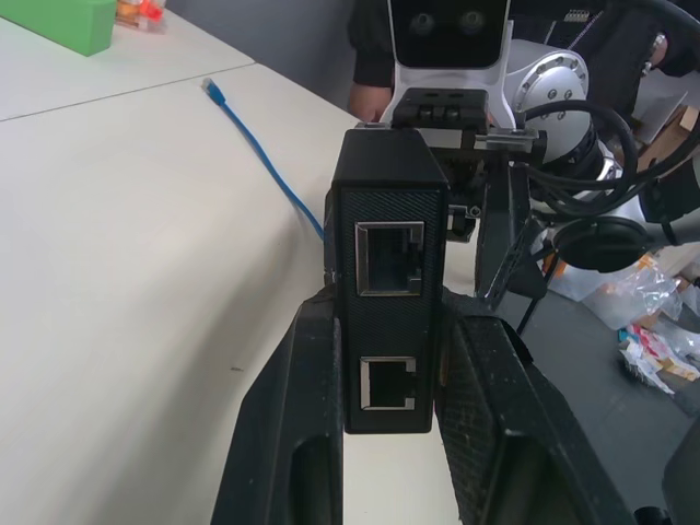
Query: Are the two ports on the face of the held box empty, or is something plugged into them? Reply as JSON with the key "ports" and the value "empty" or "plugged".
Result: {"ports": "empty"}
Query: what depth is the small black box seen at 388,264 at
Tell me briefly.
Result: It's about 8.1 cm away.
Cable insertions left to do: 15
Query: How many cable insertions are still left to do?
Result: 15 cable insertions
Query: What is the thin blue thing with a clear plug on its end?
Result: It is an Ethernet cable.
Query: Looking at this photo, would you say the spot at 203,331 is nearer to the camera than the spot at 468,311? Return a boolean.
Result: False
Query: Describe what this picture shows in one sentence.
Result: A gripper holds a black box with two network ports above a white table, with a blue cable on the table and robot arm parts in the background.
